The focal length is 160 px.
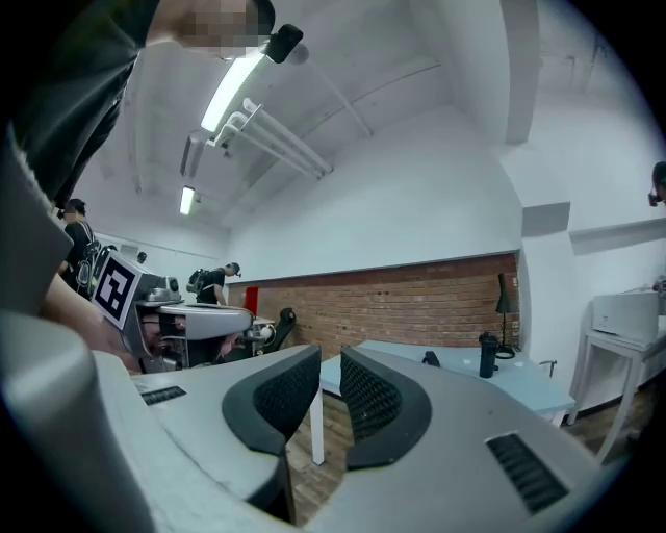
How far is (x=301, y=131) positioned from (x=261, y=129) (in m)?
0.541

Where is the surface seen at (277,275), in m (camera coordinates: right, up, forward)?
(-0.832, -0.148, 2.298)

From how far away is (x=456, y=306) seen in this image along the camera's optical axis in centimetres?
101.0

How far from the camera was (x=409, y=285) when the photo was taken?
4.176ft

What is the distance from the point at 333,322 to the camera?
168.7 centimetres

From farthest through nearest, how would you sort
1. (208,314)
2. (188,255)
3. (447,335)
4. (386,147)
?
(188,255)
(386,147)
(447,335)
(208,314)

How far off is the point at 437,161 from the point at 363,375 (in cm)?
172.3

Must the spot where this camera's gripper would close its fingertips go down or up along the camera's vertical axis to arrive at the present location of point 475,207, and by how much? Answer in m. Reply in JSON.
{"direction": "up", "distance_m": 0.487}

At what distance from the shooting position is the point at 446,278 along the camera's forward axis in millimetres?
1093

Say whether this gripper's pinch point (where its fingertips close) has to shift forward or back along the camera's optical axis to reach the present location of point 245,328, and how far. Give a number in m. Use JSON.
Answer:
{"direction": "forward", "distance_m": 0.063}

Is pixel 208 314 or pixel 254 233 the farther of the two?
pixel 254 233

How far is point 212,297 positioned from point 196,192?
7.105ft

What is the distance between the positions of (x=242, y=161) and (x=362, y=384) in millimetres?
3068

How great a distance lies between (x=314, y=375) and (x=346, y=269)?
1458 millimetres

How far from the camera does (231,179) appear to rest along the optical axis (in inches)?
96.81

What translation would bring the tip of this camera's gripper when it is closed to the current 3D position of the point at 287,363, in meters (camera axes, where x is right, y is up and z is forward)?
(-0.019, -0.003, -0.027)

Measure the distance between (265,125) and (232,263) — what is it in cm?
212.3

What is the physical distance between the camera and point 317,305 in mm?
1874

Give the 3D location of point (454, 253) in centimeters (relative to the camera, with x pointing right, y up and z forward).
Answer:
(88.1, 8.7, 97.6)

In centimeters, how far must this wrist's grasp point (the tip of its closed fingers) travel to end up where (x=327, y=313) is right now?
173.2

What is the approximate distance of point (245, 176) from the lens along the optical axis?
2.459 m

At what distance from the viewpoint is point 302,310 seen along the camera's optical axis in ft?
6.635

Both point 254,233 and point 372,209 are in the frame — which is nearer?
point 372,209

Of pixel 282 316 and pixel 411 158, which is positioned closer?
pixel 411 158

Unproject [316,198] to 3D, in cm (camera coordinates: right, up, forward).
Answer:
(-21.4, 91.7, 204.5)

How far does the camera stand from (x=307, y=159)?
6.137 ft

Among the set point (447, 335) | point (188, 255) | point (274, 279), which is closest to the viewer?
point (447, 335)
